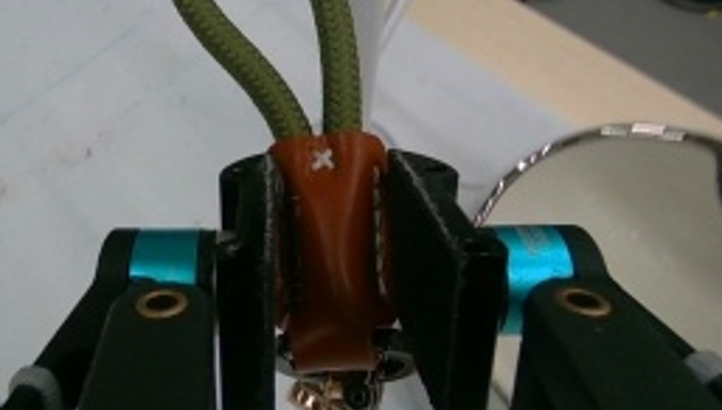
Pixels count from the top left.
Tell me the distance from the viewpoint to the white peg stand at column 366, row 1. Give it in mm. 226 mm
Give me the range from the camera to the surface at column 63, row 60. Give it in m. 0.379 m
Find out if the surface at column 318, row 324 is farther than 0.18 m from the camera No
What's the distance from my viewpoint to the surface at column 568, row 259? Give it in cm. 8.4 cm
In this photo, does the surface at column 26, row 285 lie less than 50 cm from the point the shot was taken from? Yes
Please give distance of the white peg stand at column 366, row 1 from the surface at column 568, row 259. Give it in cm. 16.5 cm
